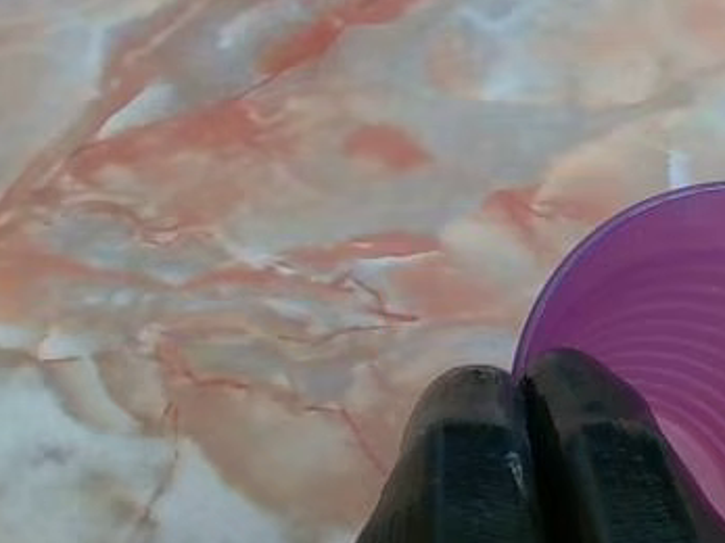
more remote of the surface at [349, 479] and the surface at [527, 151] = surface at [527, 151]
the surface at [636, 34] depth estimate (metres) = 0.31
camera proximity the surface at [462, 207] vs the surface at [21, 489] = surface at [21, 489]
